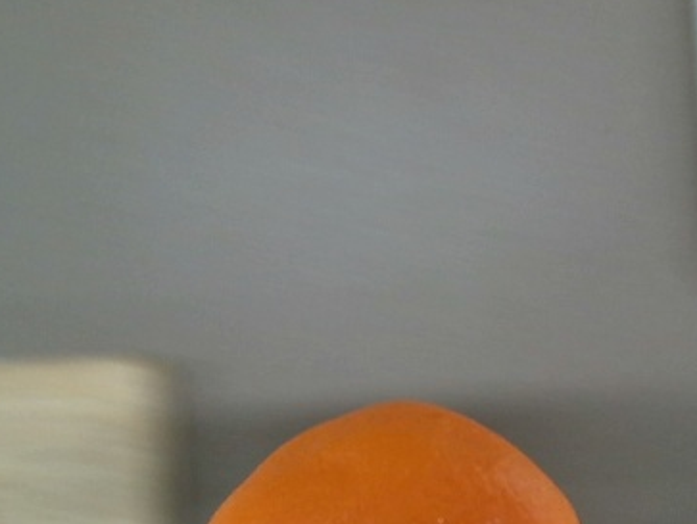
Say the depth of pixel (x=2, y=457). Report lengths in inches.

9.6 inches or so.

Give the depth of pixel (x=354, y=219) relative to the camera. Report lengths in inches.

About 10.1 inches from the camera.

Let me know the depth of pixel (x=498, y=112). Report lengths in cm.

Roughly 25.6 centimetres.

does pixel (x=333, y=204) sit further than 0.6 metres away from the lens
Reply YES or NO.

NO.

